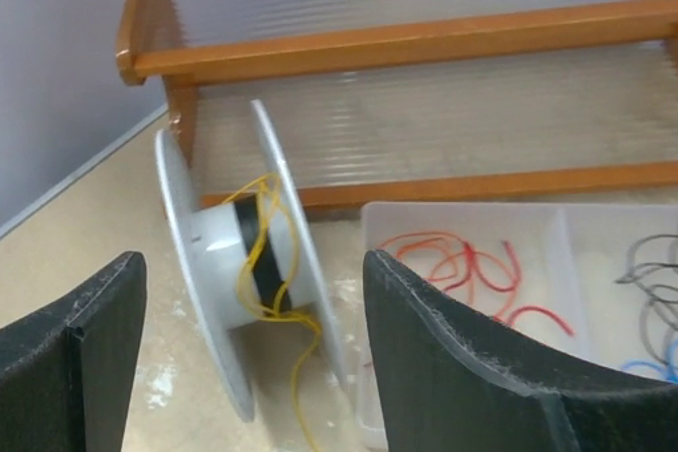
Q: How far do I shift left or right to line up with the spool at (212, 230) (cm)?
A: left 2.6 centimeters
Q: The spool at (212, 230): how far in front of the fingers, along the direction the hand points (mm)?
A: 120 millimeters
